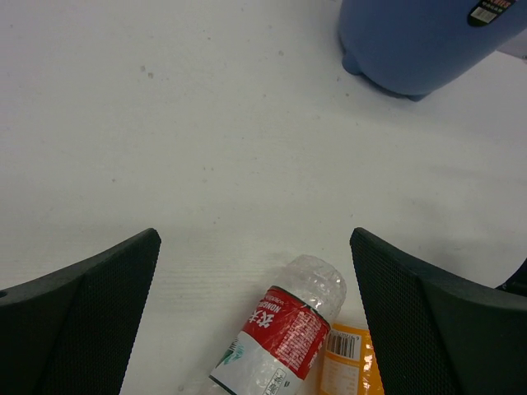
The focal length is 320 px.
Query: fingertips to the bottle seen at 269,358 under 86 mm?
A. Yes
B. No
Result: B
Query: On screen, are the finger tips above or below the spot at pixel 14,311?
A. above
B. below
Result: A
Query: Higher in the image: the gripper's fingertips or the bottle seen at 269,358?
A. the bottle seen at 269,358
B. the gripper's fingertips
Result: B
